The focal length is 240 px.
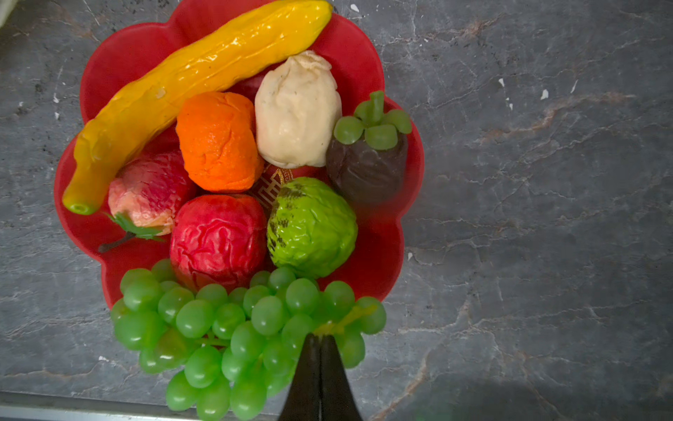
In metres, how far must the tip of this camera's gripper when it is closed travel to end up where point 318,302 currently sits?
0.04

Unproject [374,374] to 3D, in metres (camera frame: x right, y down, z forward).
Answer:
(0.050, 0.147, 0.225)

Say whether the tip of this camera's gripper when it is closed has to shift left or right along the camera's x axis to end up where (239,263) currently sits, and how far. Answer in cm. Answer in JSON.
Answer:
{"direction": "left", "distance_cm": 5.4}

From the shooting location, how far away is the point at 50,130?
207 millimetres

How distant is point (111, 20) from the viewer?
0.21 metres

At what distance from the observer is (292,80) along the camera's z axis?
15.7 centimetres

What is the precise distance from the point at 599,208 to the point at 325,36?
0.32 m

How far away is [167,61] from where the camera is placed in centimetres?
16.4

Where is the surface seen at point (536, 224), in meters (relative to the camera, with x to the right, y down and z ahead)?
(0.218, 0.013, 0.238)

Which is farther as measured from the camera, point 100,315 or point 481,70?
point 481,70

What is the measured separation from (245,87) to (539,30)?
29.9cm

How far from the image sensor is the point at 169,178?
0.17 m

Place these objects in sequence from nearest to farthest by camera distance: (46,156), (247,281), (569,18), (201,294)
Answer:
1. (201,294)
2. (247,281)
3. (46,156)
4. (569,18)

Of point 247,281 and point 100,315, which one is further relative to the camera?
point 100,315

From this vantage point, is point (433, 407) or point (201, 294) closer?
point (201, 294)

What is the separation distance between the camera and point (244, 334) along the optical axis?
0.12m

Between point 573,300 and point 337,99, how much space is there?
30.3 centimetres

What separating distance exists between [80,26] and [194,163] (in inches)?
7.33

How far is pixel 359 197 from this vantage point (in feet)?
0.56

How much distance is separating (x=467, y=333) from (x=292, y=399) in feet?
0.78

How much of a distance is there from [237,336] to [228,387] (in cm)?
2.8

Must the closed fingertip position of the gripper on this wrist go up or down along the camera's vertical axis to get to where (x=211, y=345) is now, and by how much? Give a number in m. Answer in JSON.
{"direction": "down", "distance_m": 0.020}

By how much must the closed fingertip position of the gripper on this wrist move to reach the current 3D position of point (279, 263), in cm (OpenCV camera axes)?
(-2.9, -1.6, 7.0)

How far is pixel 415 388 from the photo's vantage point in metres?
0.23

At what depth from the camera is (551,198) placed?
240 millimetres

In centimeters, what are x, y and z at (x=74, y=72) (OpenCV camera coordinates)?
(-21.9, -11.6, 20.9)

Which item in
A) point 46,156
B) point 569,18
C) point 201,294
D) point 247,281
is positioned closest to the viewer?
point 201,294
